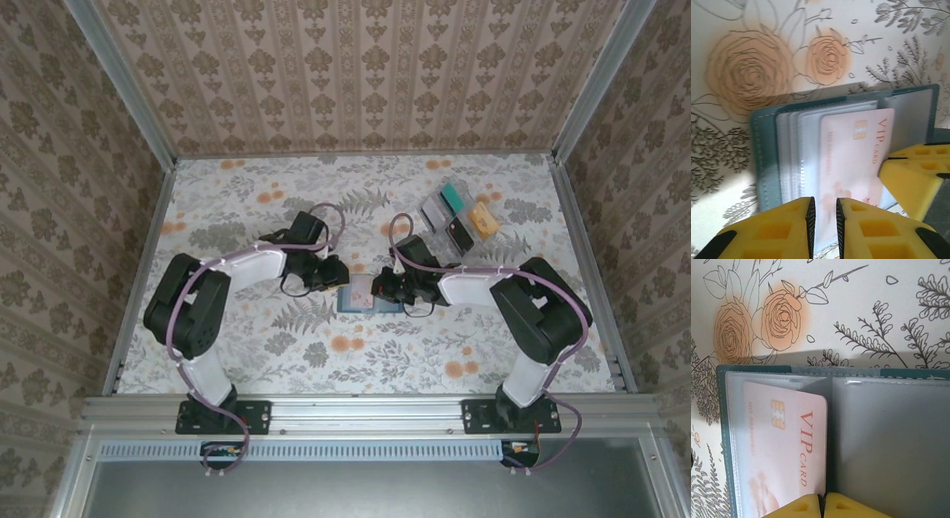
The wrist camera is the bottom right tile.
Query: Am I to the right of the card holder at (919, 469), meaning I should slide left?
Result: no
